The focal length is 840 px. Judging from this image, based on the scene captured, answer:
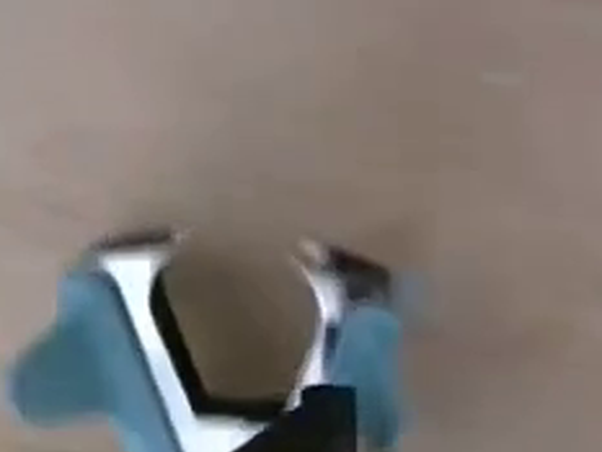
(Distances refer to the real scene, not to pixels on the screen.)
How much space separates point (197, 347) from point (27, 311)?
2.8 cm

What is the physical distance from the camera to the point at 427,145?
133 millimetres

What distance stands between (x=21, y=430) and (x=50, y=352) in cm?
3.0

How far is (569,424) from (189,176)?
7.5 cm

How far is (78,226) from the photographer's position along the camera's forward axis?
0.469ft

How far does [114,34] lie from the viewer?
138mm

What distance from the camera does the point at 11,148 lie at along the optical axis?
143 mm

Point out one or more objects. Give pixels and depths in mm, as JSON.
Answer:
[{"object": "light-blue stapler remover", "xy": [148, 360], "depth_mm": 125}]

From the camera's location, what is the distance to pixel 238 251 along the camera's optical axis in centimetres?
13.9

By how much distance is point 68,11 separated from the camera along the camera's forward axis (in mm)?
139

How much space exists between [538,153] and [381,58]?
2.9 cm

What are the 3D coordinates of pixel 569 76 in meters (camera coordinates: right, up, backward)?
(0.042, 0.024, -0.128)

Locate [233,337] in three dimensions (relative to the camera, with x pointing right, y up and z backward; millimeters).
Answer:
(-11, -18, -141)

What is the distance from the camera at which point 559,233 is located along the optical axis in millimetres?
131

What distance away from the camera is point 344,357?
0.130 meters
